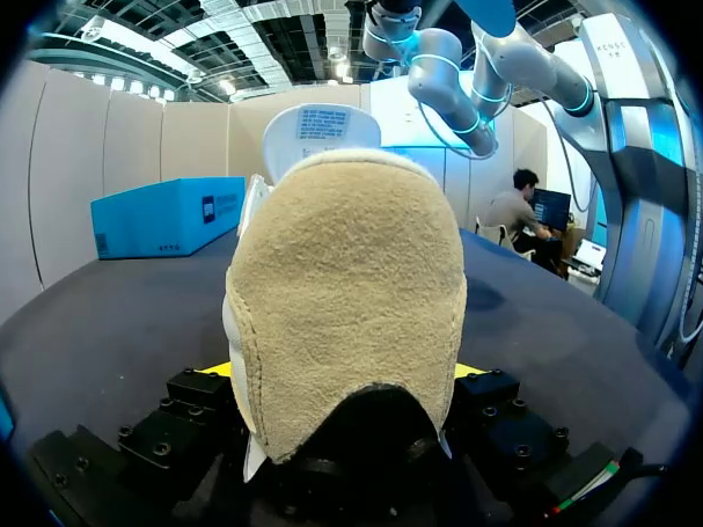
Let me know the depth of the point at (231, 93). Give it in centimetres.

460.6 centimetres

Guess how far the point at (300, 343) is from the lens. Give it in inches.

2.1 inches

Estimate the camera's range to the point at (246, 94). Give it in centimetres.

473.5 centimetres

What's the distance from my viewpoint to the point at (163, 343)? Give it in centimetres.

15.2 centimetres

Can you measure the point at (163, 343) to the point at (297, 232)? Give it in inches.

7.5 inches

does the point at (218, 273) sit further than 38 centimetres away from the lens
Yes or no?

no

